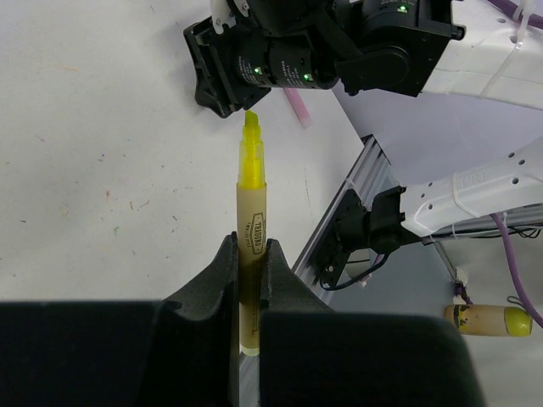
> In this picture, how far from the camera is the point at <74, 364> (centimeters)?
3.2 cm.
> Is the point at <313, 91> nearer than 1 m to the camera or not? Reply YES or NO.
YES.
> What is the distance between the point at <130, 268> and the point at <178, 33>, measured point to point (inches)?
12.6 in.
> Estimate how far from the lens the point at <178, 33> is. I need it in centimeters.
45.1 cm.
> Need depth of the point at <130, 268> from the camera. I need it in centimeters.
34.8 cm.
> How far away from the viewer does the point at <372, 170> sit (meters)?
0.743 m.
